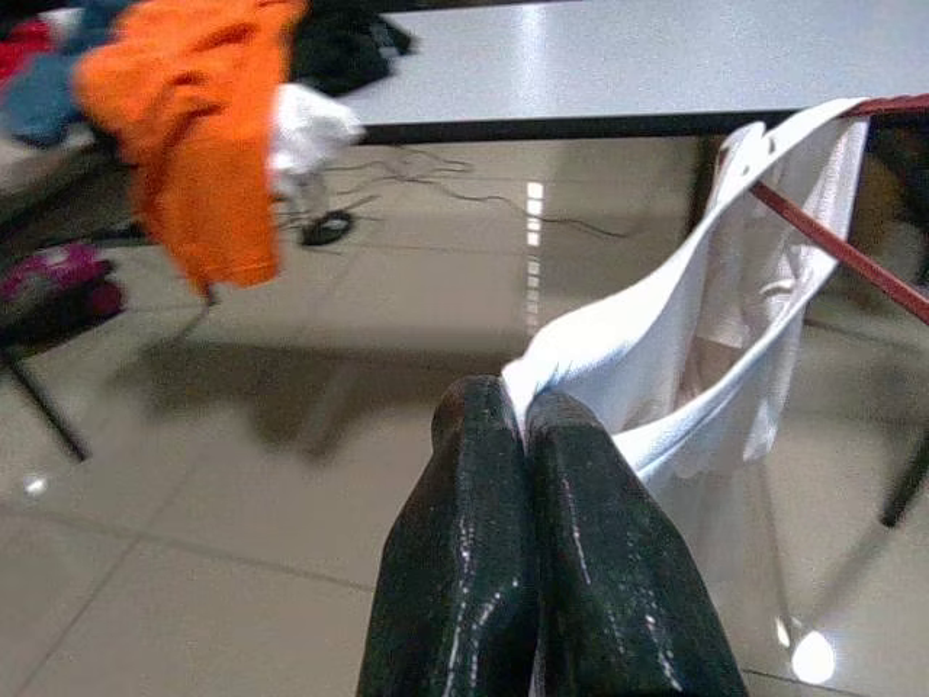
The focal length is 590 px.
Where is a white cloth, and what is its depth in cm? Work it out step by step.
Location: (314, 127)
Opposite edges: (275, 109), (324, 164)
Apparent size = √((324 − 275)² + (164 − 109)²) = 74 px
True size ≈ 7.8 cm
Depth = focal length × true size ÷ apparent size = 590 × 7.8 ÷ 74 = 62.2 cm
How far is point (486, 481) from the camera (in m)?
0.068
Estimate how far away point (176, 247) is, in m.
0.720
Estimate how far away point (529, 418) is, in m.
0.086
